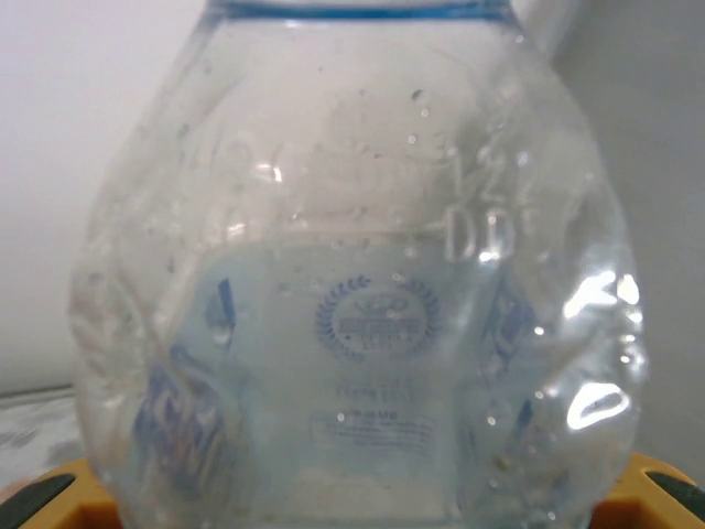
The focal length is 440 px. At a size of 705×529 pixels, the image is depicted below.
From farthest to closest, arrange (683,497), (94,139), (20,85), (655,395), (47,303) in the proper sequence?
(655,395)
(47,303)
(94,139)
(20,85)
(683,497)

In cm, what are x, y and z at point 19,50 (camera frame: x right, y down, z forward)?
(-30.8, -20.1, 40.4)

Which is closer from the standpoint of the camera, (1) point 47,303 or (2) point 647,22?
(1) point 47,303

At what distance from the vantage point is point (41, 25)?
0.404 m

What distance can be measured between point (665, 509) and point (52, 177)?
0.578 m

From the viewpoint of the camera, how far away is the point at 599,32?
29.94 inches

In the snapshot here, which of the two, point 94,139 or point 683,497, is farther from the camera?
point 94,139

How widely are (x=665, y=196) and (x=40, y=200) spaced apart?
34.75 inches

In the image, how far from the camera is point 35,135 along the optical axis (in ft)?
1.467

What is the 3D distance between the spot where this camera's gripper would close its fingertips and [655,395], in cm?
78.9

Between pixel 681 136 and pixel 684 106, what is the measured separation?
0.047 meters

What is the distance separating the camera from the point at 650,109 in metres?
0.708

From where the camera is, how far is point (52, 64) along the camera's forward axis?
42.4 centimetres

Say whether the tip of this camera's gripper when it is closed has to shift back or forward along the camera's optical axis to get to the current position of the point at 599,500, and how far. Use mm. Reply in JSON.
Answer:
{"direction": "back", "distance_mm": 35}

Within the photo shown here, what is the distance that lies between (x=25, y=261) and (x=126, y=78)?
24.9cm

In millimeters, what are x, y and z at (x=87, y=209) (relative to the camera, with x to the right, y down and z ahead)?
(-315, -66, 522)

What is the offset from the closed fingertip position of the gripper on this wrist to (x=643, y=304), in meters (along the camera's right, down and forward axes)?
(0.483, 0.031, 0.610)

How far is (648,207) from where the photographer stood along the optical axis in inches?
27.75

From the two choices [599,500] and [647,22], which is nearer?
[599,500]

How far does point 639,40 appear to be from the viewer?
0.721 metres

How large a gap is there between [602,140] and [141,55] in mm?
728

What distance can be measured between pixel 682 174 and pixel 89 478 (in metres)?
0.852

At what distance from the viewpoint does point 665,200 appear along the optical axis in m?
0.689

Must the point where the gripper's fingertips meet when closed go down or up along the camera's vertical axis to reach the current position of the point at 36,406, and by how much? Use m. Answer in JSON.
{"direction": "down", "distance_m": 0.153}

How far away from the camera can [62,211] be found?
1.656ft

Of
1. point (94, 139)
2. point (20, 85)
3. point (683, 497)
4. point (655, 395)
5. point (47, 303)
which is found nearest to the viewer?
point (683, 497)

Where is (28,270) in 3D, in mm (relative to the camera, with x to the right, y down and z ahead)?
(-387, 7, 520)
